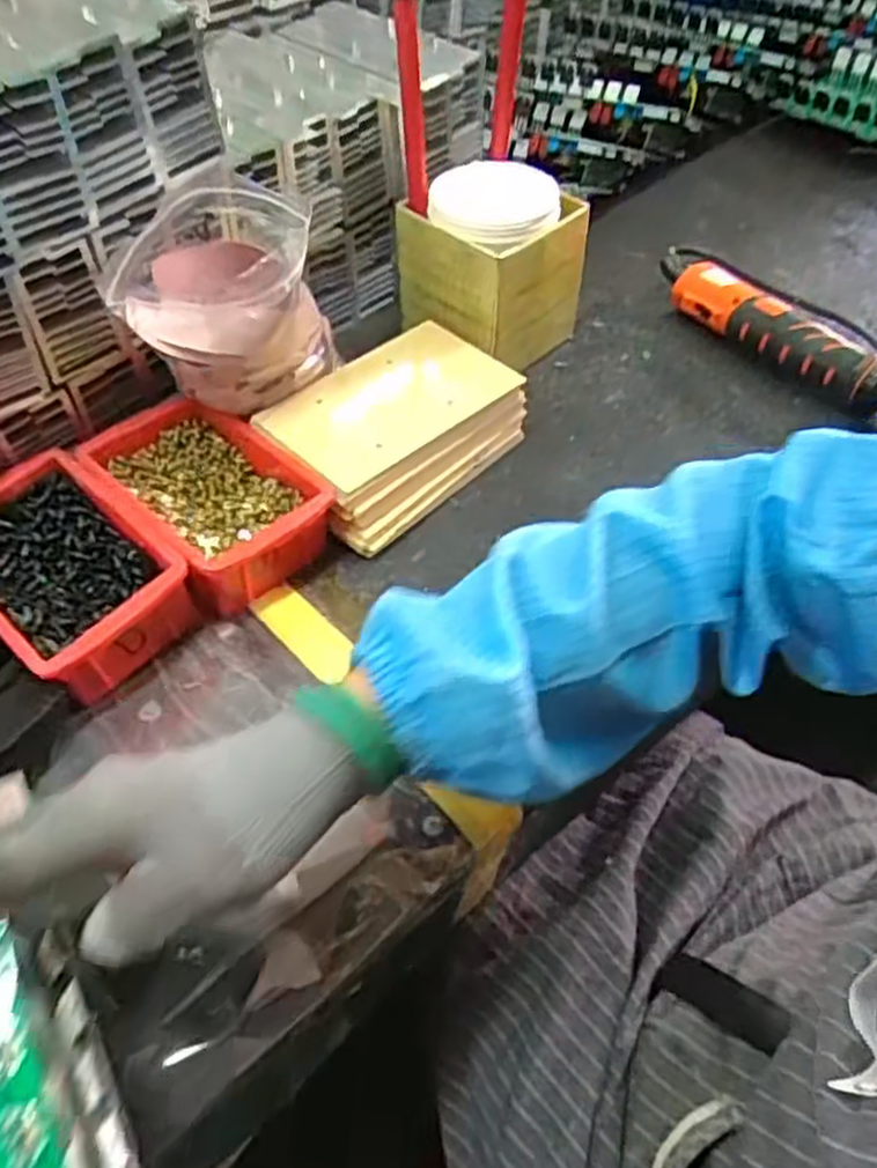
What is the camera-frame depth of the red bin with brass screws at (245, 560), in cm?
54.1
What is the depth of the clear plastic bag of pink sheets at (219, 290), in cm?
54.1
